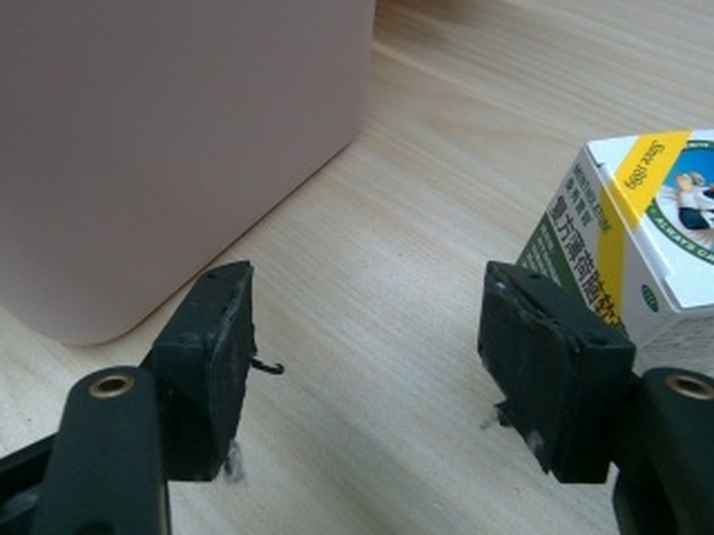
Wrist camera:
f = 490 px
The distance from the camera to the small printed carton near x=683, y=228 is 10.3 cm.
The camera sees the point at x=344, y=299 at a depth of 16.1 cm.
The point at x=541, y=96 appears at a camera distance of 22.6 cm.
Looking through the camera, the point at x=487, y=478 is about 13.4 cm away.
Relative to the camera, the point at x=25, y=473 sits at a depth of 5.9 cm.
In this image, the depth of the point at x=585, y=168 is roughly 11.9 cm.
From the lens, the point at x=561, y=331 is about 7.6 cm away.
